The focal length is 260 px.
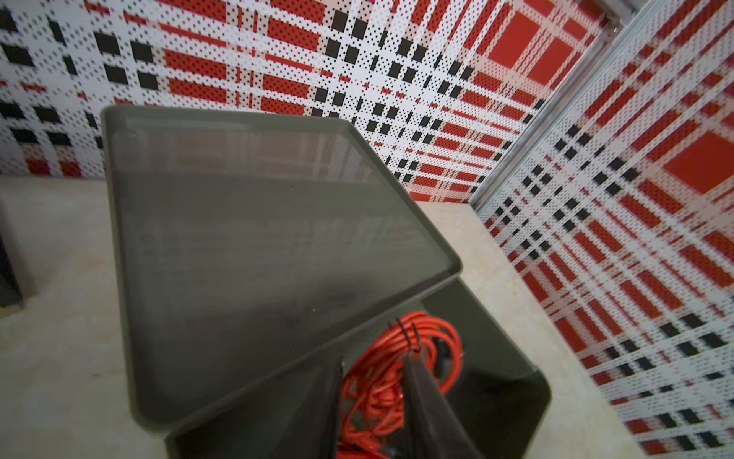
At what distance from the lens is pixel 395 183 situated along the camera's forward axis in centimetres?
24.7

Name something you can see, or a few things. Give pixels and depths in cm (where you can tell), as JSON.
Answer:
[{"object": "red earphones", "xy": [374, 394]}, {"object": "drawer", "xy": [254, 222], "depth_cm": 16.5}]

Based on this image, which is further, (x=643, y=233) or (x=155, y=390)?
(x=643, y=233)

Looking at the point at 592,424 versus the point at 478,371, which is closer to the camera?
the point at 478,371

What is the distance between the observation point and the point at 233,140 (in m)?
0.21

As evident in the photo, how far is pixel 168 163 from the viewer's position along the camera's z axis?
0.553 ft

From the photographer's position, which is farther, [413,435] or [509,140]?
[509,140]

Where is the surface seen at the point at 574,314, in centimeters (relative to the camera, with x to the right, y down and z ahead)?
(44.9, 18.1, 57.0)

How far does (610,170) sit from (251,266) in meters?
0.67

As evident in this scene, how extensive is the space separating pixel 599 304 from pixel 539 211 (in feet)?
0.72

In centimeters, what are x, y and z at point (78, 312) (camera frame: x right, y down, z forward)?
(-30.5, 8.4, 26.8)

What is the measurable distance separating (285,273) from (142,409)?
75mm

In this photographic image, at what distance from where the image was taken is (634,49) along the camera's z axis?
0.48 meters

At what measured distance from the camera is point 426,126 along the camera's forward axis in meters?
0.54

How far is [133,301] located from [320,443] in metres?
0.10

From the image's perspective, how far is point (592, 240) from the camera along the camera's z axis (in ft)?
1.77

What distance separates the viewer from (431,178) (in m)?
0.66

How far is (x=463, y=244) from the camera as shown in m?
0.60
